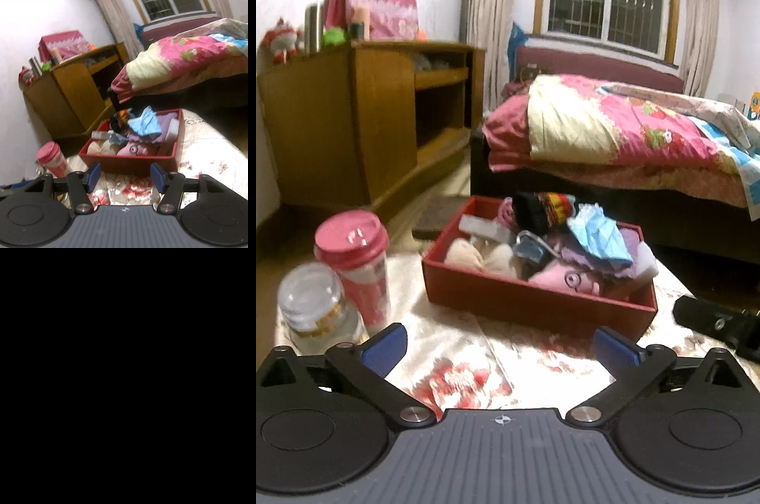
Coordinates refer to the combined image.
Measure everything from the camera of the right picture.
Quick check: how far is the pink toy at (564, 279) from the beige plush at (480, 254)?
About 10.7 centimeters
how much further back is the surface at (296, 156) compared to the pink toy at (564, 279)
About 39.1 centimeters
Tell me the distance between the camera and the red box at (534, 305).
About 32.3 centimeters
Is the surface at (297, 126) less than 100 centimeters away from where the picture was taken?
Yep
